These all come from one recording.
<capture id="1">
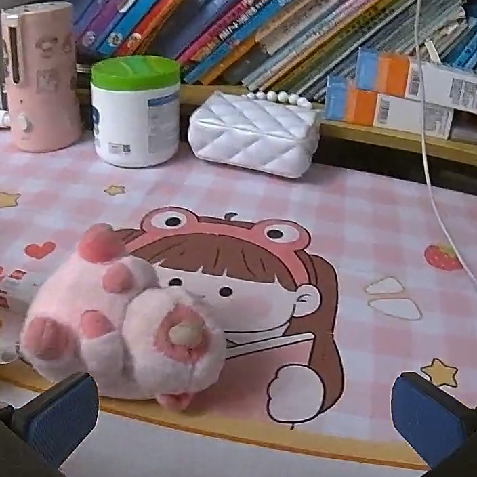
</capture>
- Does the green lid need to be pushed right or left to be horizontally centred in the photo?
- right
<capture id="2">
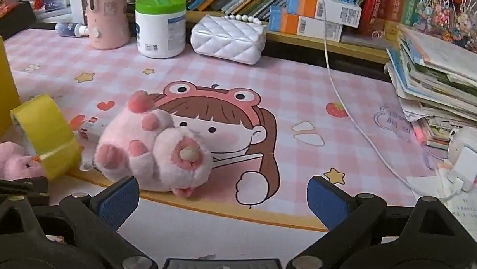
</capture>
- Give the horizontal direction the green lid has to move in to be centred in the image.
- right
